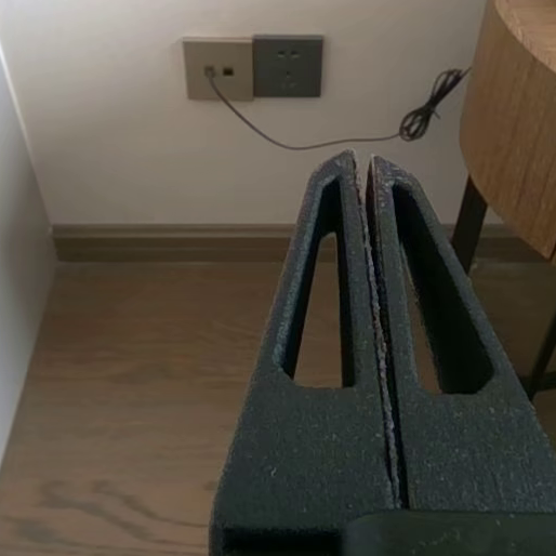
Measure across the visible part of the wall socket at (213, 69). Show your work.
Actual size ≈ 8.8 cm
Endpoints: (185, 69), (252, 69)
Size in the image = 252 - 185 = 67 px
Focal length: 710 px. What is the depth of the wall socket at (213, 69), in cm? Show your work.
Depth = focal length · actual size / size in the image = 710 · 8.8 / 67 = 93.3 cm
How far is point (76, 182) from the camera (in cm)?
106.6
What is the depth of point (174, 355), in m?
1.027
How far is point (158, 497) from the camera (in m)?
0.885
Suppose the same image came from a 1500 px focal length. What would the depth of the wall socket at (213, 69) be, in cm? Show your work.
Depth = focal length · actual size / size in the image = 1500 · 8.8 / 67 = 197.0 cm
